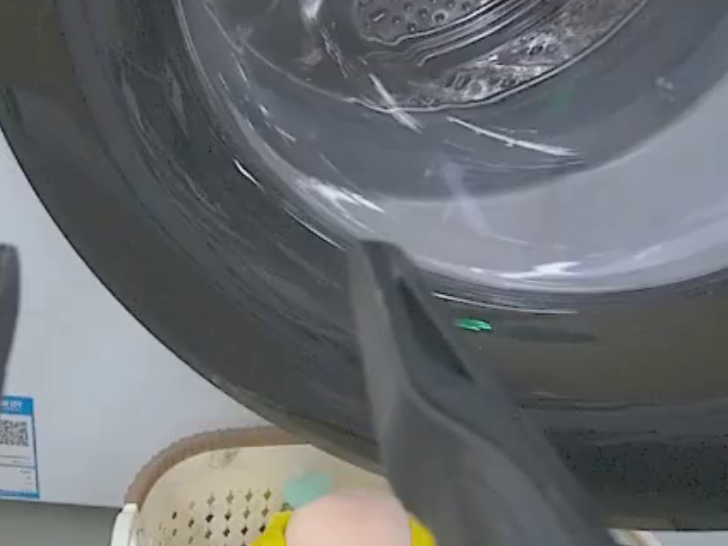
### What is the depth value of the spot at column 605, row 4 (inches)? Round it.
19

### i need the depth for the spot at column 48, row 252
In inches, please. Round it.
19

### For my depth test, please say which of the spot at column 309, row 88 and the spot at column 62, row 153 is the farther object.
spot at column 309, row 88

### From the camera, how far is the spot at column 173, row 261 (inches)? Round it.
17

